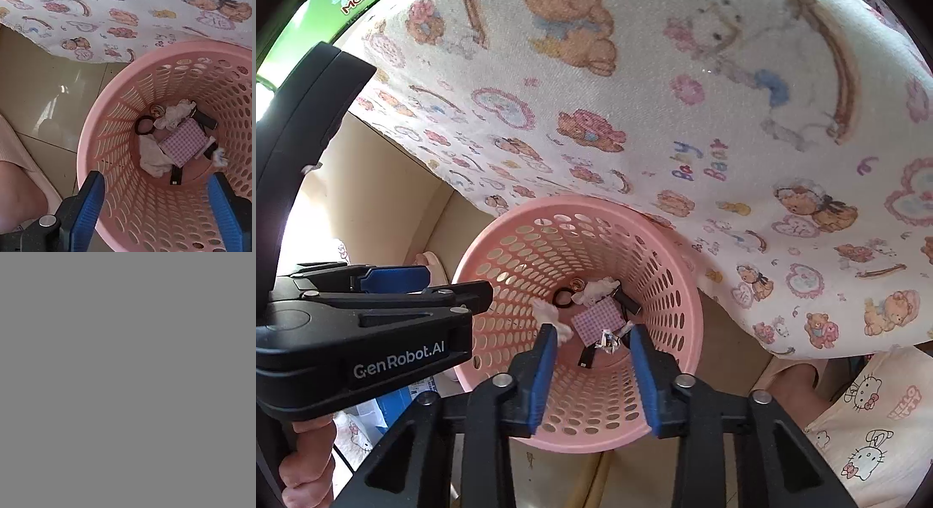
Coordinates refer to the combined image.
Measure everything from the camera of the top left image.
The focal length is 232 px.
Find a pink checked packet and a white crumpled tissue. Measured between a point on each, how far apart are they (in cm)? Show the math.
Pink checked packet: at (182, 146), depth ~ 38.5 cm
White crumpled tissue: at (153, 159), depth ~ 40.5 cm
Gap across the image ~ 5.6 cm
Depth gap = 40.5 - 38.5 = 2.0 cm
Distance = sqrt(gap across the image**2 + depth gap**2) = sqrt(5.6**2 + 2.0**2) = 5.9 cm
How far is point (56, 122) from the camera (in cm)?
40.2
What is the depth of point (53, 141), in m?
0.404
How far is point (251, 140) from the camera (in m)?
0.323
